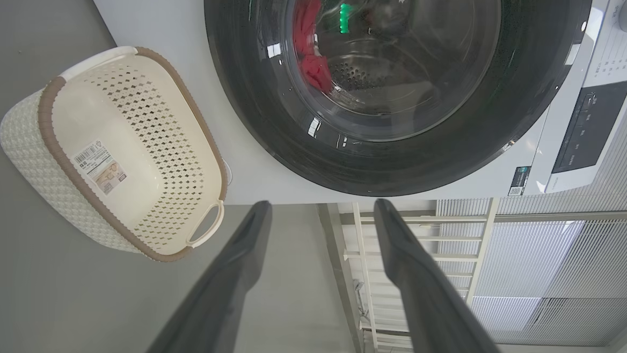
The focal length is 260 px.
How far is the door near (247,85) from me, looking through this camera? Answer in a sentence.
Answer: As far as I can tell, the door near (247,85) is 421 millimetres from the camera.
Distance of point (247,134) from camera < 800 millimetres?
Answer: yes
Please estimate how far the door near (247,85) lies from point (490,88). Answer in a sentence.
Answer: In the real scene, the door near (247,85) and point (490,88) are separated by 362 millimetres, point to point.
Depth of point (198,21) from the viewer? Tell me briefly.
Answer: The camera sees point (198,21) at a depth of 405 millimetres.
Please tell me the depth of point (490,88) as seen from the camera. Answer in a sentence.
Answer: As far as I can tell, point (490,88) is 365 millimetres from the camera.
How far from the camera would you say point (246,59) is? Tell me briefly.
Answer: Point (246,59) lies at roughly 405 millimetres from the camera.
